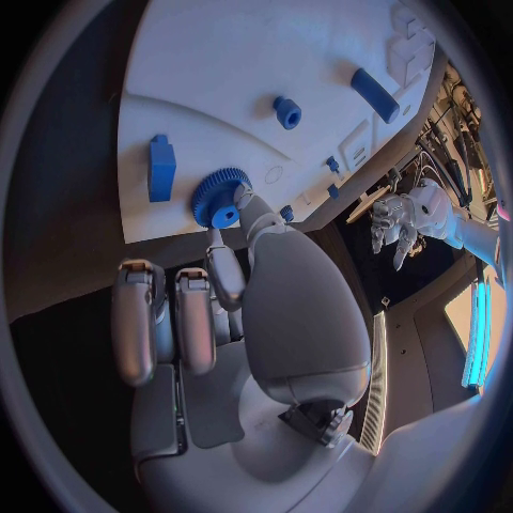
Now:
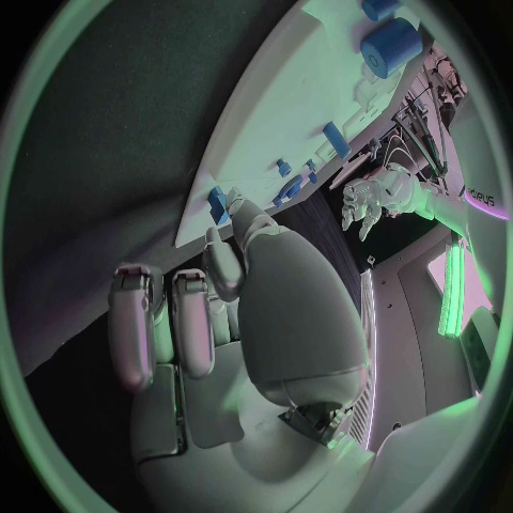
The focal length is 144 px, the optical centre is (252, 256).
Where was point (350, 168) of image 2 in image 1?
[368, 202]
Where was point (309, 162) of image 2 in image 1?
[330, 161]
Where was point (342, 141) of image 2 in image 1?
[384, 91]
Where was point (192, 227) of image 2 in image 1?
[145, 215]
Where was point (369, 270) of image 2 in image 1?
[383, 313]
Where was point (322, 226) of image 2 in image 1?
[336, 262]
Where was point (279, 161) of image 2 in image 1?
[281, 106]
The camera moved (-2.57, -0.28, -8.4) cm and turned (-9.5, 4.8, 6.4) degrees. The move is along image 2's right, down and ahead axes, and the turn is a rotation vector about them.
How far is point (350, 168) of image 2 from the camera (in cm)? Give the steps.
In image 1: (368, 202)
Lens distortion: too large to triangulate
Estimated depth ≈ 129.1 cm
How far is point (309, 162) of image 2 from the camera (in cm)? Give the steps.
In image 1: (330, 161)
Lens distortion: too large to triangulate
Estimated depth ≈ 23.6 cm
